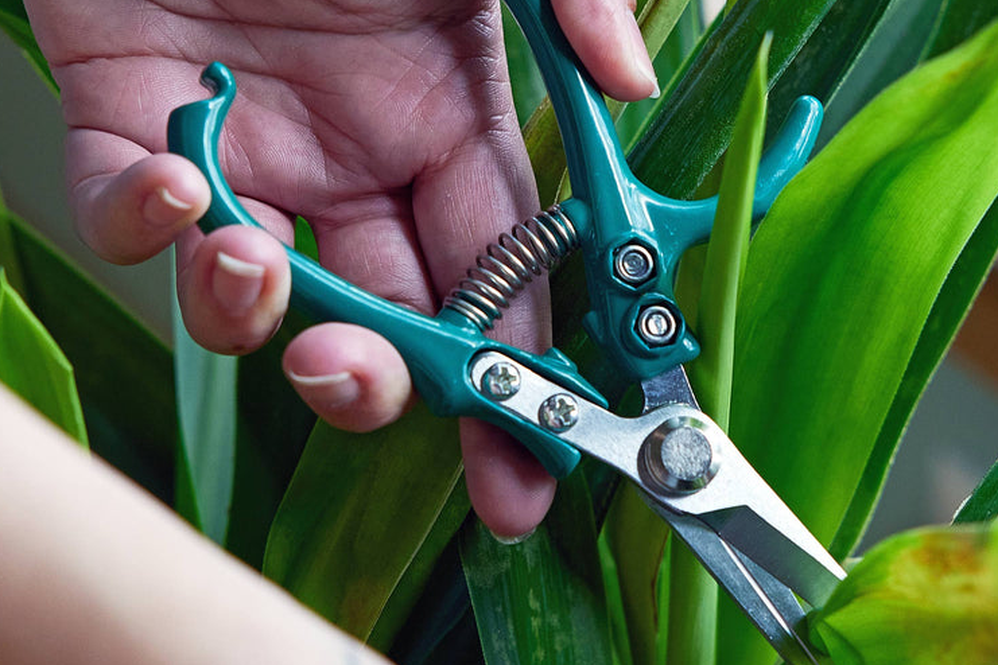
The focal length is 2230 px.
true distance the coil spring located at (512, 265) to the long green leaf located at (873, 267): 6.5 centimeters
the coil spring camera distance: 39.5 centimeters
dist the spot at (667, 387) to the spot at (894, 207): 5.7 centimeters
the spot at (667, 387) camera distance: 39.8 centimeters
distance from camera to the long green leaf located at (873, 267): 37.7 centimeters
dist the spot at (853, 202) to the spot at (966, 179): 2.0 centimeters
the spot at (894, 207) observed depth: 36.7 centimeters
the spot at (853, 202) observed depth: 36.8 centimeters
